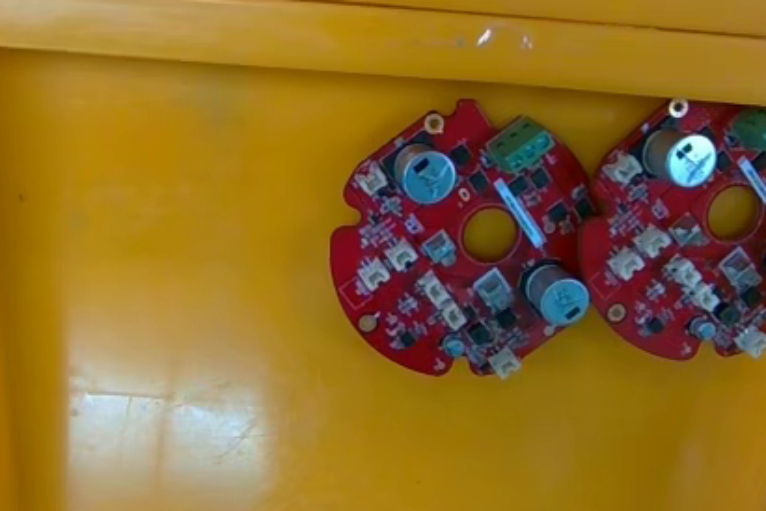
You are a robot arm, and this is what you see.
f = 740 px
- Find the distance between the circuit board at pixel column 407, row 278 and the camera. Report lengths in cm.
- ~24.3 centimetres
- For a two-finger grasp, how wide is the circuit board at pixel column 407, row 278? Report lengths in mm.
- ~81 millimetres
